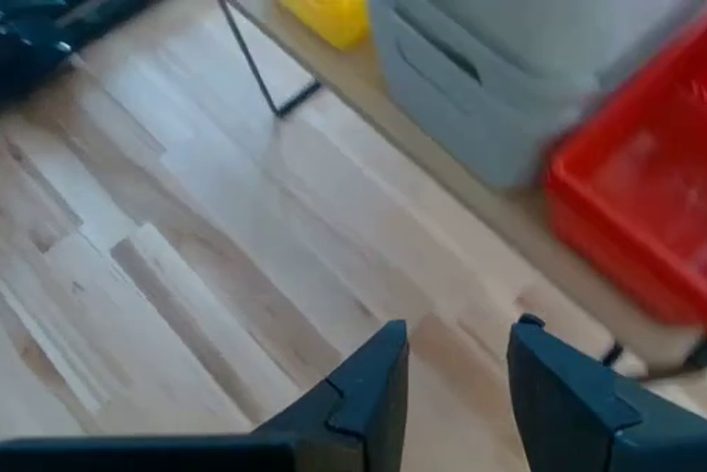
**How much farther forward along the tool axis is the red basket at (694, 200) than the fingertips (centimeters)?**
17.7 cm

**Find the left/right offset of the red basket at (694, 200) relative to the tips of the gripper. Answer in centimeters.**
15.8 cm to the right

